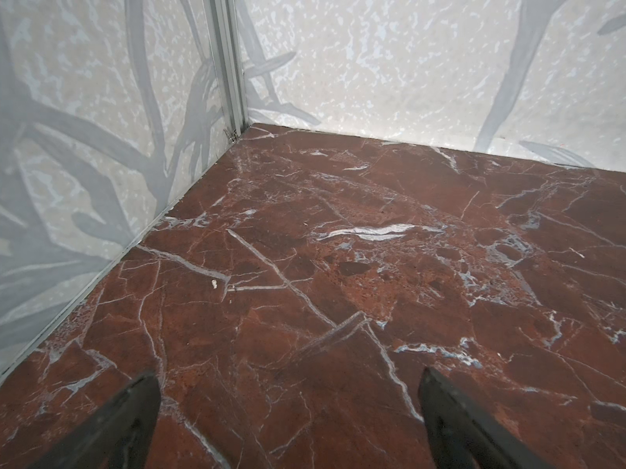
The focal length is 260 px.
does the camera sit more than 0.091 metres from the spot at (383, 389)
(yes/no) Yes
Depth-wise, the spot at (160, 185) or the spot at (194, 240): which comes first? spot at (194, 240)
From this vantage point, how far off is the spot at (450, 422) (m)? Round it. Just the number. 0.08
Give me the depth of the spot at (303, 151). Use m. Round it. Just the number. 0.37
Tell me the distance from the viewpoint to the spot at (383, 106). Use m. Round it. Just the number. 0.41
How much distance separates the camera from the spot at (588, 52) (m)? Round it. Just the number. 0.32
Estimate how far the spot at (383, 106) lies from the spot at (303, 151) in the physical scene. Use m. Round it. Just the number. 0.14
